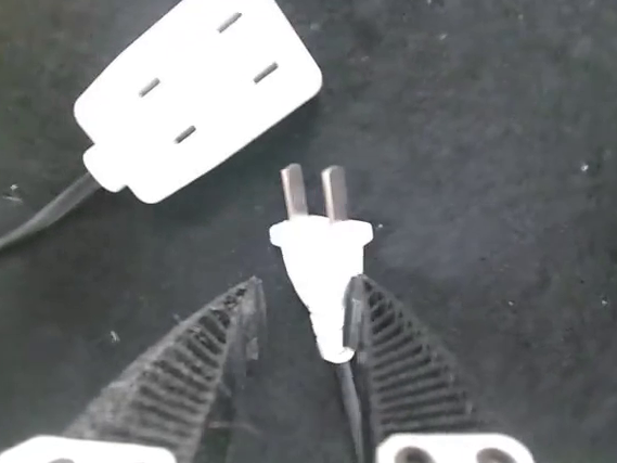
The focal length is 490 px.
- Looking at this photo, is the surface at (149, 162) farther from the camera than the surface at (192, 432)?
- yes
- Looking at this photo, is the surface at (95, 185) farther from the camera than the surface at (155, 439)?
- yes
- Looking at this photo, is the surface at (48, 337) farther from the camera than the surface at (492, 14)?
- yes
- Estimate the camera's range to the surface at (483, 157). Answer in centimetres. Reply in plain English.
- It's 12.3cm away.
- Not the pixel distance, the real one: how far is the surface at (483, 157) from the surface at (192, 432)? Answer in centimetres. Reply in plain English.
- I get 9.1cm.
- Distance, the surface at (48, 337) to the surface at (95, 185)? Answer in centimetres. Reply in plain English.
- Around 4.7cm, point to point.
